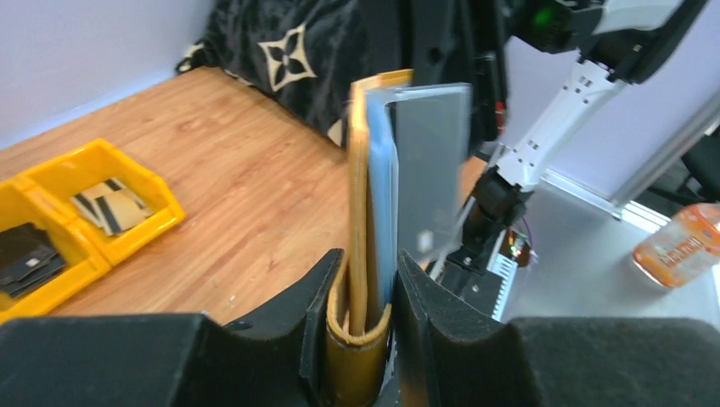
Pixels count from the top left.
Query: Estimate the straight-line distance from the gripper tips to the leather at pixel x=358, y=322. Answer in millimetres. Just the number.
Result: 39
